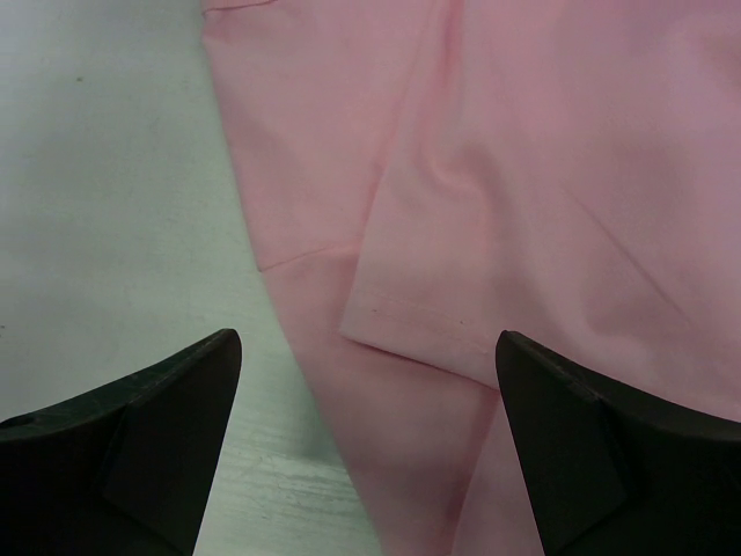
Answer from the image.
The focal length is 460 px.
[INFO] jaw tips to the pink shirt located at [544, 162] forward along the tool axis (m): 0.074
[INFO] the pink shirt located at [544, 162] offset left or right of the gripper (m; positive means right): +0.075
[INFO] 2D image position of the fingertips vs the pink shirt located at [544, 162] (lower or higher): lower
